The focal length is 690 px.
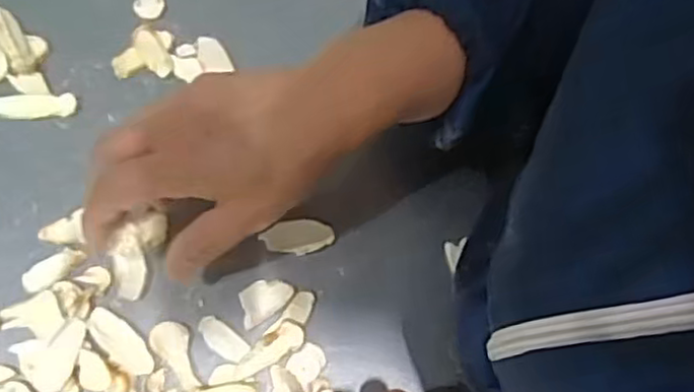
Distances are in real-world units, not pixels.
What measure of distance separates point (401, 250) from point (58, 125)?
235 mm

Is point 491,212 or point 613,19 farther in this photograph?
point 491,212

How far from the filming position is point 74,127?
1.445 feet

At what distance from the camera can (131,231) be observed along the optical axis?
0.41m

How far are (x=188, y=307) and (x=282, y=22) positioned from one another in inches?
8.38

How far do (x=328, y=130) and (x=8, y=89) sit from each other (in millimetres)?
236

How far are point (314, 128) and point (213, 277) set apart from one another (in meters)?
0.12

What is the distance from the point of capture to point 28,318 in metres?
0.39

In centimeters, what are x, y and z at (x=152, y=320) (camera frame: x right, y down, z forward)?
(-11.4, 7.3, 39.6)

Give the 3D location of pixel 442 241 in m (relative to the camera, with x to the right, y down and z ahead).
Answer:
(0.060, 0.028, 0.429)

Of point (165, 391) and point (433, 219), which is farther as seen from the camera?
point (433, 219)

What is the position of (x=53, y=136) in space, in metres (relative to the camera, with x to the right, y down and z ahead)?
(-0.190, -0.038, 0.437)

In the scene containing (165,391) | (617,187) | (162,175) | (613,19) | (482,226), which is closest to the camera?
(617,187)

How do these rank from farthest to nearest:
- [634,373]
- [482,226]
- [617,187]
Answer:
1. [482,226]
2. [617,187]
3. [634,373]

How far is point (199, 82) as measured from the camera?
373mm

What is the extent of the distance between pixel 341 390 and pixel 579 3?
0.25m

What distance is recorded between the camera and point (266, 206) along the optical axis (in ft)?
1.17

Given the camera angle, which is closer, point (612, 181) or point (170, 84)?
point (612, 181)

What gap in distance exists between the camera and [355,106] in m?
0.35

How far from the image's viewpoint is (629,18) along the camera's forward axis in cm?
25.0

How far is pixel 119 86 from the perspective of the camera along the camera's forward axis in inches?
17.88

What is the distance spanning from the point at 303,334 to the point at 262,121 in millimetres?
133

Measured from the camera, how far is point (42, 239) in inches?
16.02
